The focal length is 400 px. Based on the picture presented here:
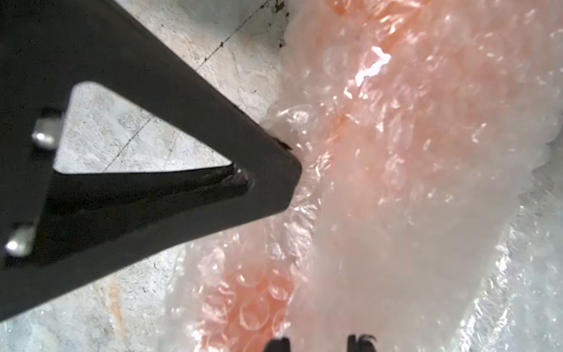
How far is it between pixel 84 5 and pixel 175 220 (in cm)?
5.0

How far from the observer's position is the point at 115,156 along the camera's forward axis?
0.696 ft

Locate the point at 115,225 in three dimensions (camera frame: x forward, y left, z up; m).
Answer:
(0.091, 0.035, -0.009)

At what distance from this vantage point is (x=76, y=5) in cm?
6.4

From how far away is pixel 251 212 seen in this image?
0.385 feet

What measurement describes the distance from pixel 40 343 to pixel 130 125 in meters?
0.133

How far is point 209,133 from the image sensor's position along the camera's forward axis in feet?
0.311

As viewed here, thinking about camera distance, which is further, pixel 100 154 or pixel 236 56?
pixel 100 154

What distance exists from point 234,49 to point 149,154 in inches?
2.61

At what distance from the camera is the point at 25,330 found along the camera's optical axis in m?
0.248

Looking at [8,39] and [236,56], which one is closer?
[8,39]

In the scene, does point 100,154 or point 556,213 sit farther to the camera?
point 100,154

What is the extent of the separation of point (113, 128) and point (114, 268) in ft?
0.434

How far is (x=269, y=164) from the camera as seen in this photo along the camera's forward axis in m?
0.114

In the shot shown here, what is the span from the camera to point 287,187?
0.121 meters

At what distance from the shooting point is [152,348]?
22.4cm

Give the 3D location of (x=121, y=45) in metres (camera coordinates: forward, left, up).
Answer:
(0.073, 0.029, 0.022)

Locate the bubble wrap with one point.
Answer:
[439, 127]
